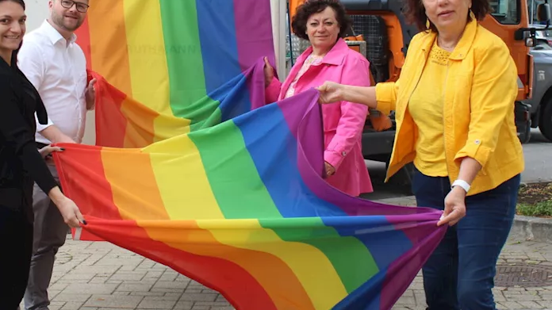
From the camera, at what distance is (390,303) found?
4839 mm

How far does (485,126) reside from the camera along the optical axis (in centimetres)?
447

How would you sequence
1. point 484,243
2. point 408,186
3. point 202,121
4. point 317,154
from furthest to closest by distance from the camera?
point 408,186
point 202,121
point 317,154
point 484,243

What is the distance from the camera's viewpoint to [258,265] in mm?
4873

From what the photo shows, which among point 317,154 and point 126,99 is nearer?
point 317,154

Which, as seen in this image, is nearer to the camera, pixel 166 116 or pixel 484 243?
pixel 484 243

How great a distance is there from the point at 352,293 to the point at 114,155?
161 cm

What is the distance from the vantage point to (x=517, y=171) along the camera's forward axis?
4.67 metres

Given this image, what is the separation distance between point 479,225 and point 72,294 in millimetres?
3522

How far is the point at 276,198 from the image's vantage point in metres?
5.28

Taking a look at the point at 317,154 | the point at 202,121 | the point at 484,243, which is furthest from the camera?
the point at 202,121

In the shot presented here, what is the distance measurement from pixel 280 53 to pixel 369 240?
9.82ft

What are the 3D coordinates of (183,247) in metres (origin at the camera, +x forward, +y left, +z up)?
(4.96, 0.43, -0.43)

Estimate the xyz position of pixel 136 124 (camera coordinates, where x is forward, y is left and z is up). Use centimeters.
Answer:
(693, 91, 20)

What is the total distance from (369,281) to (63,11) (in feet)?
7.85

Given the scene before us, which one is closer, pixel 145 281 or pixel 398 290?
pixel 398 290

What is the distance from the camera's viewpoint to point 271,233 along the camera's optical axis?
4.77 metres

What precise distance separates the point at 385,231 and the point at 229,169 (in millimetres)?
1081

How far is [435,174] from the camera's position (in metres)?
4.74

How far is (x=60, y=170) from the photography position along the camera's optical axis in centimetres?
557

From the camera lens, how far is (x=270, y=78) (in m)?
7.12

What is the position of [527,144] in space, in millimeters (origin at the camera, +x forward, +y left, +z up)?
(17047, -4000, 168)

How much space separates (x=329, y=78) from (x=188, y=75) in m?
1.58
